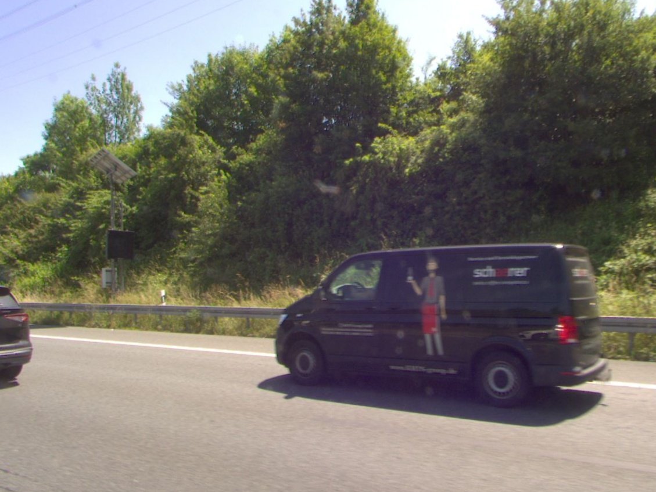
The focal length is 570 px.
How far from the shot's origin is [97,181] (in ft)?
111

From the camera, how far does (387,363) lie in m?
7.46

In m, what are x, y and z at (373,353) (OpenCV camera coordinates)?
(0.63, 1.40, 7.66)

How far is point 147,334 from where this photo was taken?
17244mm

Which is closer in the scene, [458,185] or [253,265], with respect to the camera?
[458,185]

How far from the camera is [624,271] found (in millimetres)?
14462

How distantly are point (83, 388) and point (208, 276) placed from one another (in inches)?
616

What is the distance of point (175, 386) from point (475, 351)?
4417mm

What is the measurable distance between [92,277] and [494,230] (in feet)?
64.3

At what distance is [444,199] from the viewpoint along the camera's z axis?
20955mm

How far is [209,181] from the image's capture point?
28.6m

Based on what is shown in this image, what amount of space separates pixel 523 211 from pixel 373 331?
13.1 metres

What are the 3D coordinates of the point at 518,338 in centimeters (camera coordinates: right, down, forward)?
(223, 104, 644)

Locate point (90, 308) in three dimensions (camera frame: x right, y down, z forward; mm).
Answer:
(-8719, 2267, 21962)

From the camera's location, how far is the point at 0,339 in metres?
8.66

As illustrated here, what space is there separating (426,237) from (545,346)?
13.7 m

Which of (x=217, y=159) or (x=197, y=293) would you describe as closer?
(x=197, y=293)

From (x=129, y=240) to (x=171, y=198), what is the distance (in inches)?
176

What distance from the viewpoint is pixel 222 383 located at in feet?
28.9

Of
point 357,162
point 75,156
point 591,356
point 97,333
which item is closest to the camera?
point 591,356

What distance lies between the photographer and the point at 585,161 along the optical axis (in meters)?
18.9

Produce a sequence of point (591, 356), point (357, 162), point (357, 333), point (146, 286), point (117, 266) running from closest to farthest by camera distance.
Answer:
point (591, 356) < point (357, 333) < point (357, 162) < point (146, 286) < point (117, 266)

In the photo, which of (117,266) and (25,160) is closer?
(117,266)
